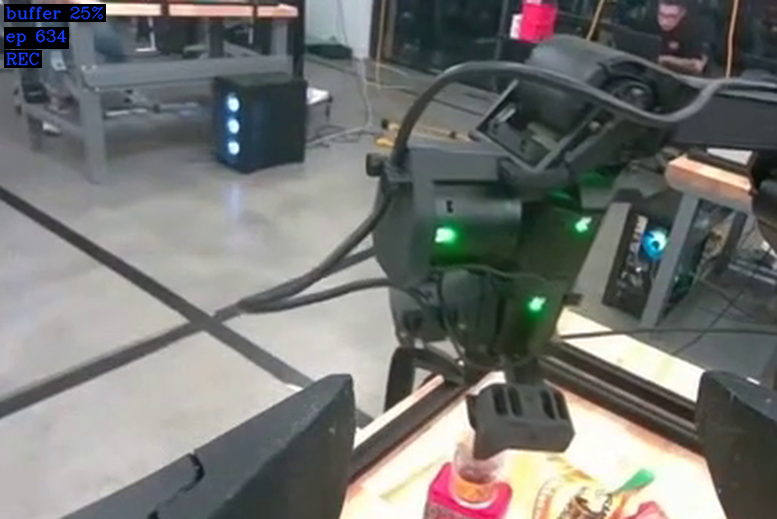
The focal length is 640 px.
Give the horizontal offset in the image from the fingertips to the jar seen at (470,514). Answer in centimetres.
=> 1.9 centimeters to the left.
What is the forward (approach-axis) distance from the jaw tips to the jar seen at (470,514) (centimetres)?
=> 32.9 centimeters.
